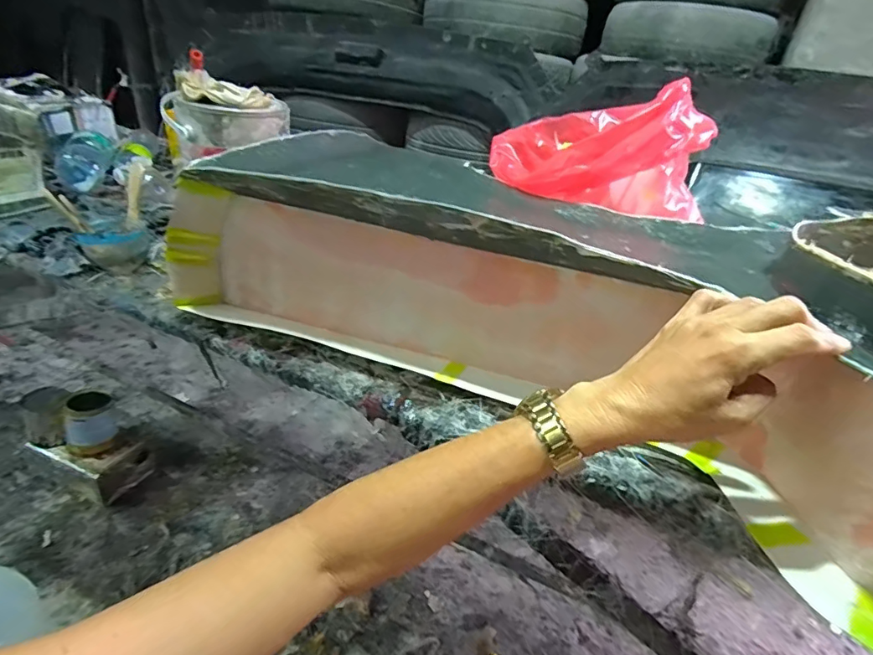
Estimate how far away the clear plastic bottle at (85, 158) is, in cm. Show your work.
Opposite edges: (99, 133), (71, 189)
Actual size: about 12.6 cm
Size in pixels = sqrt((99 - 71)^2 + (189 - 133)^2) = 63 px
Focal length: about 490 px
Depth = focal length * actual size / size in pixels = 490 * 12.6 / 63 = 98.0 cm
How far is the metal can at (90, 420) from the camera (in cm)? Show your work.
Opposite edges: (90, 390), (90, 456)
Actual size: about 15.9 cm
Size in pixels = 456 - 390 = 66 px
Depth = focal length * actual size / size in pixels = 490 * 15.9 / 66 = 118.0 cm
